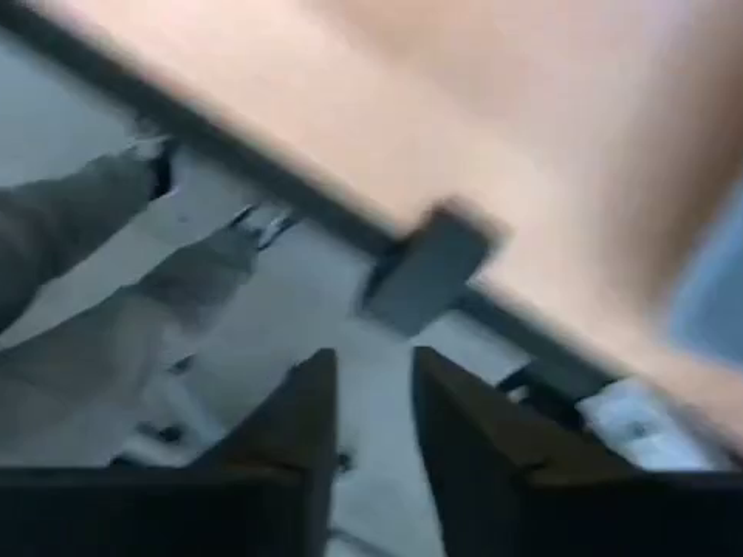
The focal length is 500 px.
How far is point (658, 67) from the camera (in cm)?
13.1
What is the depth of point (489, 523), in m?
0.065
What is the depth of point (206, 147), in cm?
17.7
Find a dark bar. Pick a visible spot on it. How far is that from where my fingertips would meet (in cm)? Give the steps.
Where the fingertips would meet: pixel (371, 366), depth ≈ 10.9 cm
Dark bar: pixel (429, 269), depth ≈ 17.8 cm
Forward = object depth - fingertip depth = 17.8 - 10.9 = 6.9 cm
Right of the fingertips ≈ 2.8 cm
Down from the fingertips ≈ -2.3 cm
Distance = √(forward² + right² + down²) = √(6.9² + 2.8² + (-2.3)²) = 7.8 cm
